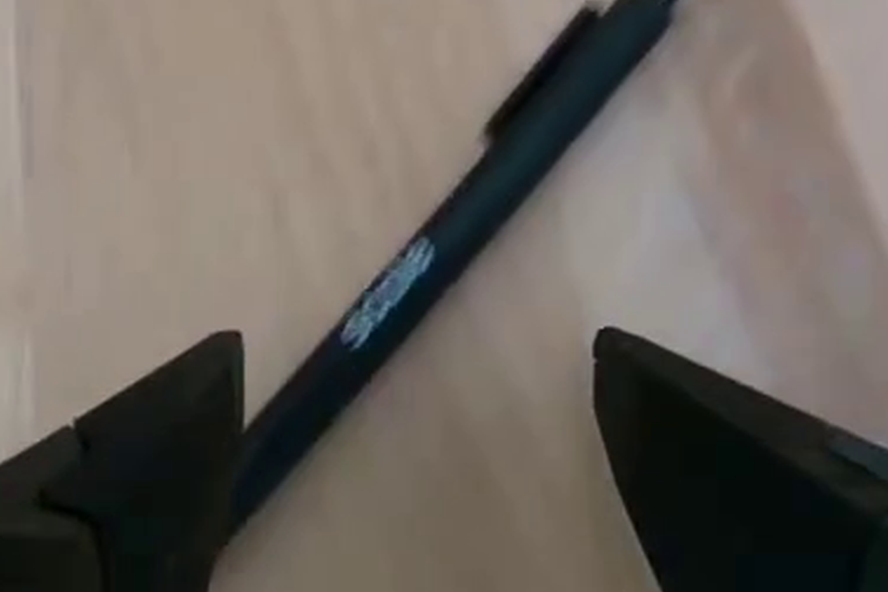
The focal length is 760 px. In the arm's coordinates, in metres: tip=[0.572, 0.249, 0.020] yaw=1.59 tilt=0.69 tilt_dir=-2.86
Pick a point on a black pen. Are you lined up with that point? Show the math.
Black pen: pixel (463, 224)
Spot straight below the gripper: (426, 364)
Error right in the picture ≈ 0.007 m
Error up in the picture ≈ 0.021 m
Picture right, in the arm's axes = (cos(yaw), sin(yaw)) = (cos(1.59), sin(1.59)) = (-0.019, 1.000)
Picture up, in the arm's axes = (-sin(yaw), cos(yaw)) = (-1.000, -0.019)
Move = error right · picture right + error up · picture up = 0.007 · (-0.019, 1.000) + 0.021 · (-1.000, -0.019) = (-0.021, 0.007) m
Target = tip + move = (0.572, 0.249) + (-0.021, 0.007) = (0.551, 0.256) m
Distance to move = √((-0.021)² + 0.007²) = 0.022 m
Lined up (within 0.02 m)? 0.022 ≥ 0.02, so no
